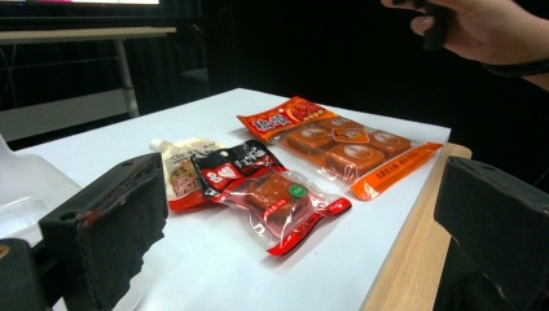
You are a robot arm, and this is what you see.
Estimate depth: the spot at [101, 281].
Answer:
Approximately 63 mm.
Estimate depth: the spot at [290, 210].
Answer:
Approximately 261 mm.
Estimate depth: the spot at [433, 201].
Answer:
Approximately 338 mm.
